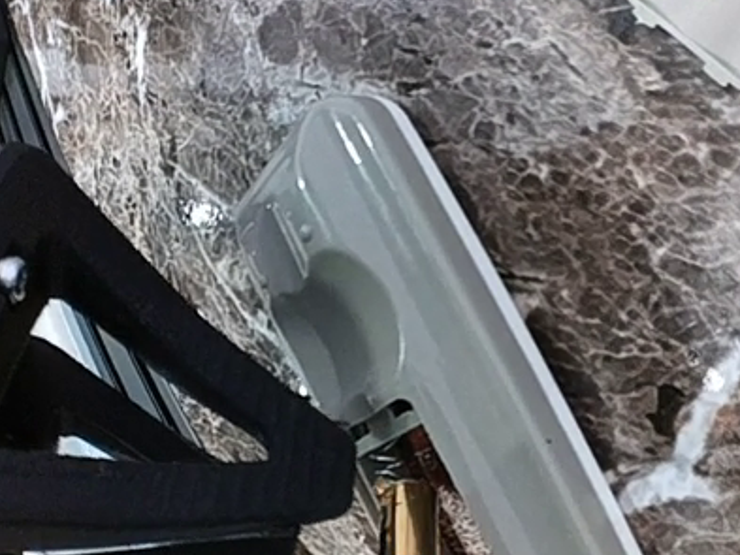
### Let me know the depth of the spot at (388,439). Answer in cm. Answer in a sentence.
The spot at (388,439) sits 10.9 cm from the camera.

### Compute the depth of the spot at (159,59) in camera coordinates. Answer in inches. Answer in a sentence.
From the viewpoint of this photo, the spot at (159,59) is 7.4 in away.

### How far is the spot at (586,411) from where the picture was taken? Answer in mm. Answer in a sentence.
The estimated depth of the spot at (586,411) from the camera is 102 mm.

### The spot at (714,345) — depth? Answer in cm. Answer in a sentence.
The camera sees the spot at (714,345) at a depth of 8.4 cm.

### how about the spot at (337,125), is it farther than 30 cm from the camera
Nope.

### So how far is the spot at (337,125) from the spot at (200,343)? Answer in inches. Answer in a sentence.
The straight-line distance between the spot at (337,125) and the spot at (200,343) is 1.8 in.

